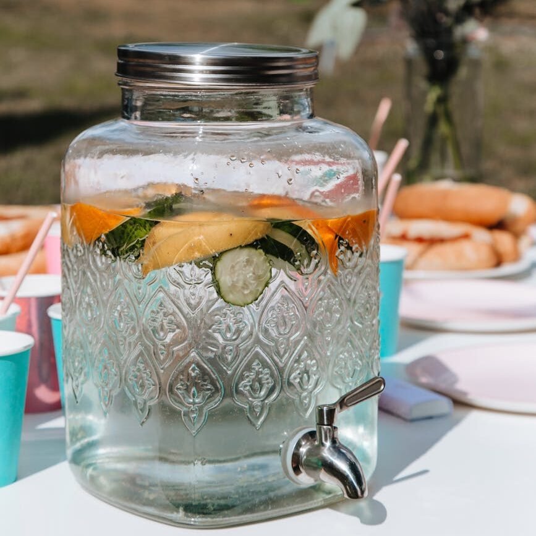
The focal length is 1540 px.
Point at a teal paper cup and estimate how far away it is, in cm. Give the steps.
Pixel: (389, 297)
Edges: (386, 356), (392, 246)
Size in pixels = sqrt((392 - 386)**2 + (356 - 246)**2) = 110 px
True size ~ 8.9 cm
Distance = focal length * true size / size in pixels = 1540 * 8.9 / 110 = 124.6 cm
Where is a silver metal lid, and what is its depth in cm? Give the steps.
Pixel: (217, 63)
Edges: (117, 61), (316, 67)
Size in pixels = sqrt((316 - 117)**2 + (67 - 61)**2) = 199 px
True size ~ 11.8 cm
Distance = focal length * true size / size in pixels = 1540 * 11.8 / 199 = 91.3 cm
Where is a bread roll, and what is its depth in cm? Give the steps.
Pixel: (454, 203)
Edges: (395, 200), (508, 204)
Size in pixels = sqrt((508 - 395)**2 + (204 - 200)**2) = 113 px
True size ~ 12.1 cm
Distance = focal length * true size / size in pixels = 1540 * 12.1 / 113 = 164.9 cm
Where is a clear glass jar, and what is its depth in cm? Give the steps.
Pixel: (214, 285)
Edges: (199, 522), (232, 47)
Size in pixels = sqrt((232 - 199)**2 + (522 - 47)**2) = 476 px
True size ~ 28.6 cm
Distance = focal length * true size / size in pixels = 1540 * 28.6 / 476 = 92.5 cm
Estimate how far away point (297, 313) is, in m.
0.928
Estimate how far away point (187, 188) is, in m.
0.909
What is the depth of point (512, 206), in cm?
170.6
